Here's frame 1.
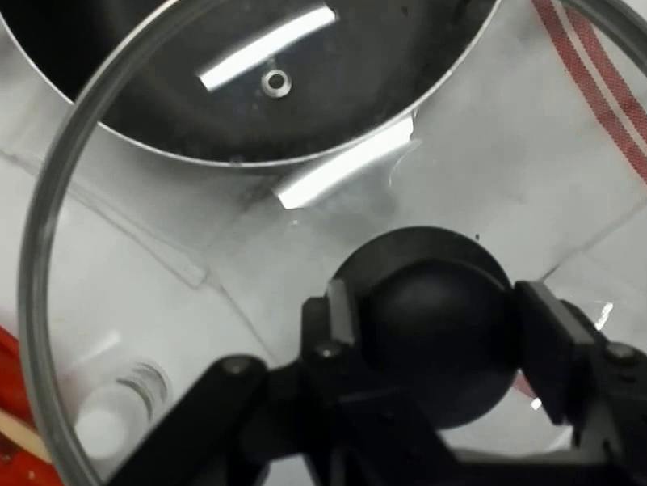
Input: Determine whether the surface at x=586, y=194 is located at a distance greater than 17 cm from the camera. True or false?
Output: True
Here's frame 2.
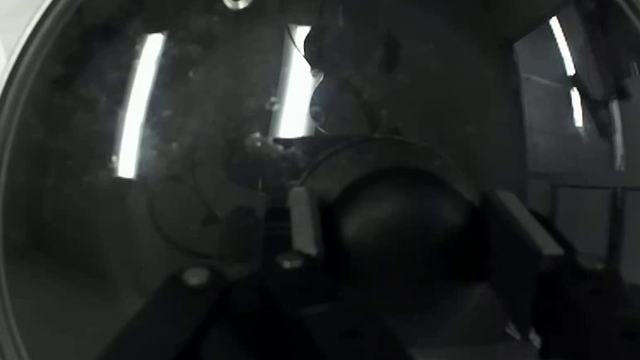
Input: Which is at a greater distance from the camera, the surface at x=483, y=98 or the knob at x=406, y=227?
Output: surface at x=483, y=98
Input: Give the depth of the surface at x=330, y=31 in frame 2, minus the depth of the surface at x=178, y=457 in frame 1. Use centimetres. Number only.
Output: 11.9
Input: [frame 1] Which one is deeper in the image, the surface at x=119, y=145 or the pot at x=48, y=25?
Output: surface at x=119, y=145
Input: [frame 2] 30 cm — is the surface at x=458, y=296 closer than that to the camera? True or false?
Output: True
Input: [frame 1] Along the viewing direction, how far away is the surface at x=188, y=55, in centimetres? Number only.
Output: 37.8
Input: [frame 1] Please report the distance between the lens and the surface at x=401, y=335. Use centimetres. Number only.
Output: 15.7
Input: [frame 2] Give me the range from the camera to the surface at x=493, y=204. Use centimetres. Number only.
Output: 16.3
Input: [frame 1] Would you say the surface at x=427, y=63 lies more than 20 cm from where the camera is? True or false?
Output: True
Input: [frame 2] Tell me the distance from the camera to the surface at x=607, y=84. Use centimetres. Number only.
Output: 22.2
